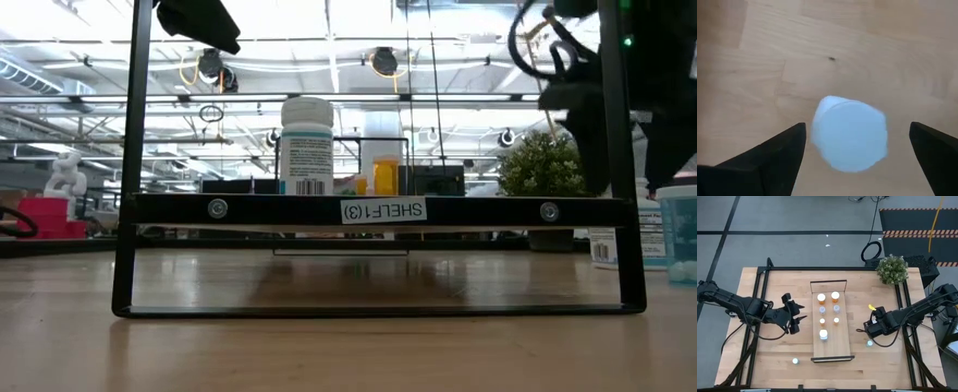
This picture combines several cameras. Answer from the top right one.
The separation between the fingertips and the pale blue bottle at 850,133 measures 0.4 inches.
